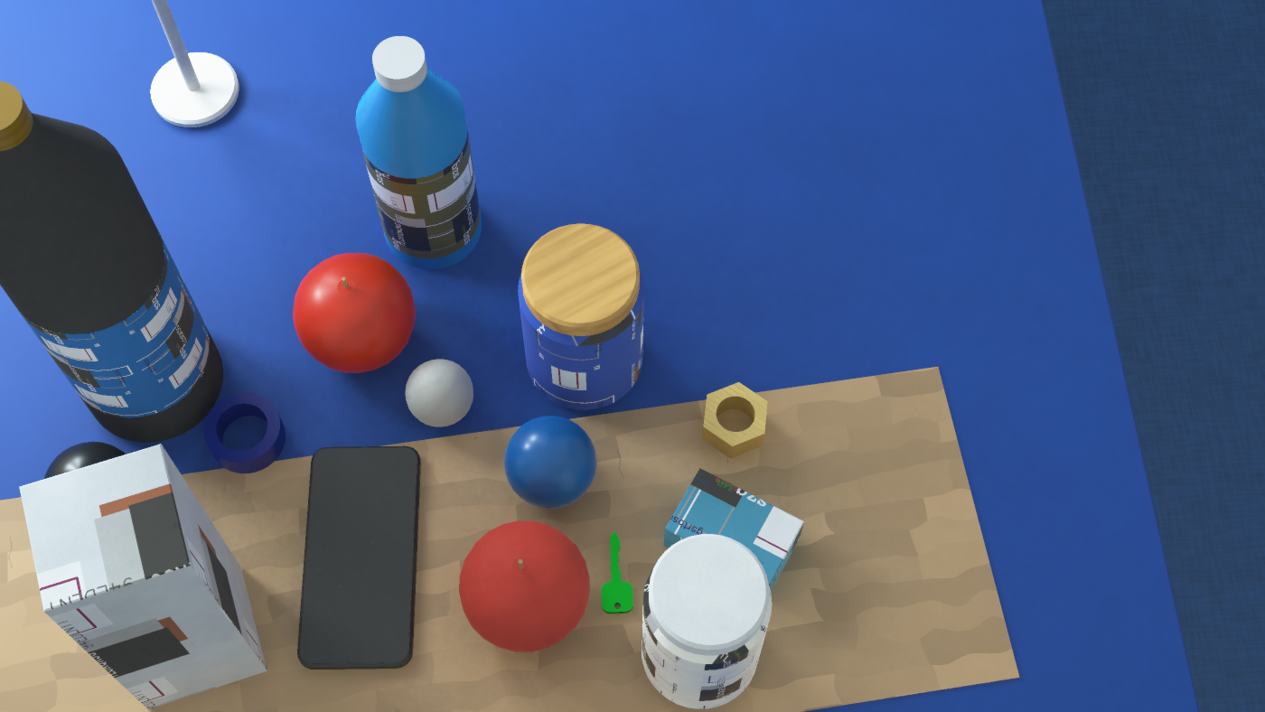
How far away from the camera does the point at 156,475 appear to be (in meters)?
0.834

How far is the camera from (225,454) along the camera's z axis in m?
1.033

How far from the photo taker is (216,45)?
1190 mm

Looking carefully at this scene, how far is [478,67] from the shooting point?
46.59 inches

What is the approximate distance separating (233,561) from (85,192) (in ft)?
0.840

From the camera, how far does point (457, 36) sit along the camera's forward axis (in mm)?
1195

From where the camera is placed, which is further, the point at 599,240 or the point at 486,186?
the point at 486,186

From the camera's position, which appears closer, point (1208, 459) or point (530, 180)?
point (530, 180)

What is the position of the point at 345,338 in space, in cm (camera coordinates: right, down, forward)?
(-17.6, -1.1, 102.5)

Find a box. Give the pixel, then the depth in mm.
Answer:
(142, 577), 811 mm

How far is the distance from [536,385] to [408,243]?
12.6cm

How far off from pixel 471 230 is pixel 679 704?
339 millimetres

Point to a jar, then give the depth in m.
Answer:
(582, 316), 0.964 m

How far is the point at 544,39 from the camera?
1.194 metres

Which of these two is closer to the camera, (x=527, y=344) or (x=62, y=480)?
(x=62, y=480)

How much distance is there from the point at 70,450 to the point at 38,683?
13.9cm

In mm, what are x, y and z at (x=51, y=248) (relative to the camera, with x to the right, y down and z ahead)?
(-294, -54, 844)

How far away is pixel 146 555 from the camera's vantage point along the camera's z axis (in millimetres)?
816

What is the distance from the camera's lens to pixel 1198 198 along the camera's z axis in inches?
76.00
